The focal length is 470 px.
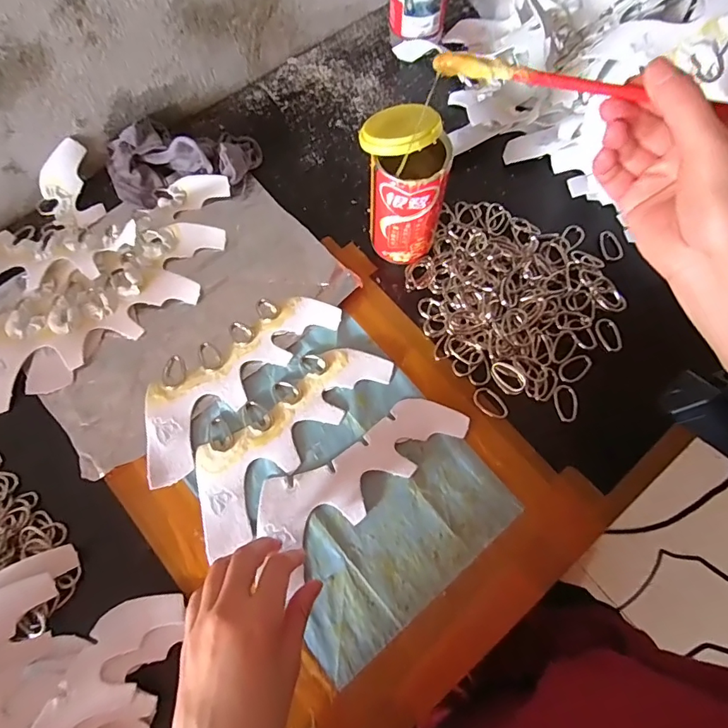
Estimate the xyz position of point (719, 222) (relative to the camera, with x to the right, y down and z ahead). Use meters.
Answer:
(0.193, -0.077, 0.254)

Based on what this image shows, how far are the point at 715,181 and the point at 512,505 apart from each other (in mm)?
268

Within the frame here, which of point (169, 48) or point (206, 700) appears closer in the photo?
point (206, 700)

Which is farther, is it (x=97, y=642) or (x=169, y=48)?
(x=169, y=48)

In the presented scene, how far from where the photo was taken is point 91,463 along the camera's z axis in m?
0.40

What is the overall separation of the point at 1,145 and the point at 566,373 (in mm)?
567

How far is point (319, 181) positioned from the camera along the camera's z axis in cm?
50.6

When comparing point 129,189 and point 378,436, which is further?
point 129,189

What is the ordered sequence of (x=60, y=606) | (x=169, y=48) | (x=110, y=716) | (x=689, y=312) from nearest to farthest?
1. (x=689, y=312)
2. (x=110, y=716)
3. (x=60, y=606)
4. (x=169, y=48)

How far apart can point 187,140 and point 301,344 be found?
0.24 metres

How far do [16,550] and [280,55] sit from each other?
1.879 ft

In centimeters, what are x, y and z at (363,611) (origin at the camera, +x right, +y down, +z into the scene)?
(0.0, 19.4, 36.7)

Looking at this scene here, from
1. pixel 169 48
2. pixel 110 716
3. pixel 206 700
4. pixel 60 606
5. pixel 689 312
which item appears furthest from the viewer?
pixel 169 48

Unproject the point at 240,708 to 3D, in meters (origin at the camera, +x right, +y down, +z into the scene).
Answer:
(-0.067, 0.187, 0.254)

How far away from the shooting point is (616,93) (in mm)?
262

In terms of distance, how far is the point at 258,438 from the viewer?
40.8cm

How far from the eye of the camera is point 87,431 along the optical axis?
1.357 ft

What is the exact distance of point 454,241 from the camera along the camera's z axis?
47.1 centimetres

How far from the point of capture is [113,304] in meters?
0.45

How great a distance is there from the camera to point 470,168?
50.9 centimetres

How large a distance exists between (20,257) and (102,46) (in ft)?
0.70

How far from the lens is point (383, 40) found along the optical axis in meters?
0.57

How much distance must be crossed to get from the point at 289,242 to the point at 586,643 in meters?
0.47
